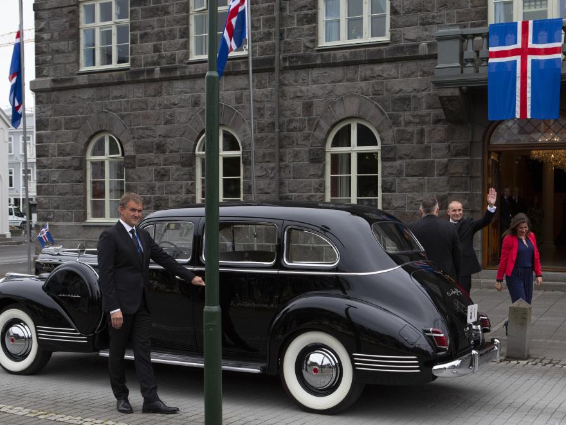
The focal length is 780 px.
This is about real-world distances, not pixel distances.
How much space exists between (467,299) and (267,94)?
11.1 m

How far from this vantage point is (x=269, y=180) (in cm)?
1780

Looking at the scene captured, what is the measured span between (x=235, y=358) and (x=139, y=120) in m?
13.4

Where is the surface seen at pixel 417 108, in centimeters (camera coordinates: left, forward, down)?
(-279, 1619, -216)

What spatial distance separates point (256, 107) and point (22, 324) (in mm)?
10691

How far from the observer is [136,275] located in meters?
6.82

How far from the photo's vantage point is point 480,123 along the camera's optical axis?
15588 millimetres

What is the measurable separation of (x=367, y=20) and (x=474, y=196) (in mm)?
4496

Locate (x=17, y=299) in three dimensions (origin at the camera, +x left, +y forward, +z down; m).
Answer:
(2.76, 8.13, 0.90)

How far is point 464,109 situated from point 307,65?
3.82 m

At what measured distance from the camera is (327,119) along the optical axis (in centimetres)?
1716

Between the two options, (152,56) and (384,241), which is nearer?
(384,241)

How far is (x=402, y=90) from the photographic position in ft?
53.5

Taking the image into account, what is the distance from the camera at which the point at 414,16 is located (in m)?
16.2

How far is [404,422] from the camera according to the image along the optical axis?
20.9 ft

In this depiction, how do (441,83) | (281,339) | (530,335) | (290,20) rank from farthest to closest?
(290,20) → (441,83) → (530,335) → (281,339)

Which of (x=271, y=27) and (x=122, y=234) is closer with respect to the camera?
(x=122, y=234)

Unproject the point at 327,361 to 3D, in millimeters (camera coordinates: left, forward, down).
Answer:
(-380, 6625, 1264)

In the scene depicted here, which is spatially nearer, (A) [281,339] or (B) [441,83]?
(A) [281,339]

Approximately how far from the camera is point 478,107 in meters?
15.5

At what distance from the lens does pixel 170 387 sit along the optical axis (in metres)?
7.68

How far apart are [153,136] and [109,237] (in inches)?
512

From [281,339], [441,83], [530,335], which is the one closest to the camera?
[281,339]
